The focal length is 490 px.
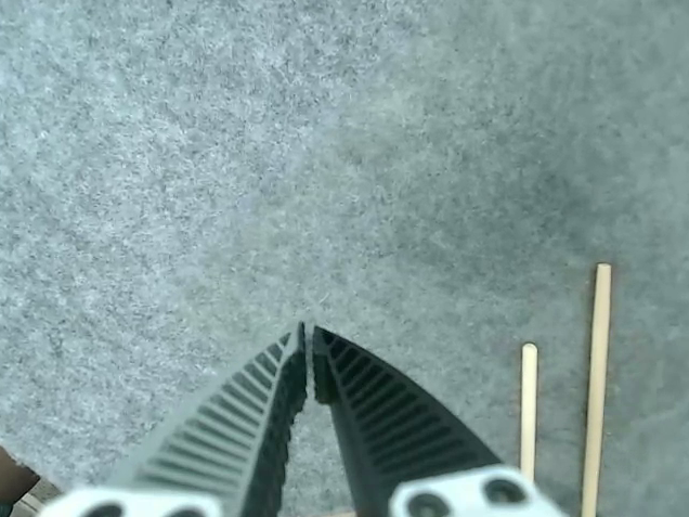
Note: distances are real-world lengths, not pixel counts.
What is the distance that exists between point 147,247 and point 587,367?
176mm

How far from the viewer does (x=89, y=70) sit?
16.4cm

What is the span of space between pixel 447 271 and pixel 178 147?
0.107 meters

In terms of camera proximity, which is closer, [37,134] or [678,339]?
[37,134]

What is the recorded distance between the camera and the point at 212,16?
160 millimetres

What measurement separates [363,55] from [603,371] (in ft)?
0.495

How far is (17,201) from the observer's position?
0.578 ft

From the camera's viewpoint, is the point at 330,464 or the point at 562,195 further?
the point at 330,464

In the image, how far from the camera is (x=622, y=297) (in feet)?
0.613

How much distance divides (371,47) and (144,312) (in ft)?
0.418

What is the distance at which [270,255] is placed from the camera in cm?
18.2

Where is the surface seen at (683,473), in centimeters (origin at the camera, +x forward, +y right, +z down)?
(21.0, 14.6, 9.3)

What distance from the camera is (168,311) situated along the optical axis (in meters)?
0.188

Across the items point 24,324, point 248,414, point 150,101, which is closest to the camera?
point 248,414

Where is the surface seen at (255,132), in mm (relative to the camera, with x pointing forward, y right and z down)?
(170, -31, -44)

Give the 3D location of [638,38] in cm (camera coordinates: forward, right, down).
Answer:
(16.1, 9.7, -7.2)

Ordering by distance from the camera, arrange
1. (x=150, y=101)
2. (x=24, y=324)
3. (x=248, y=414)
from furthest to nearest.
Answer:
(x=24, y=324), (x=150, y=101), (x=248, y=414)

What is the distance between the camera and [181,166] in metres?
0.173

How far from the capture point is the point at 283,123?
169 mm

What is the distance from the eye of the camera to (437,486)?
0.075 metres

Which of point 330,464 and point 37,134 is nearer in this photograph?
point 37,134

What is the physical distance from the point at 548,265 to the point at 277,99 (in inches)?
4.53

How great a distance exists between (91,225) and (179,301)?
0.042 m
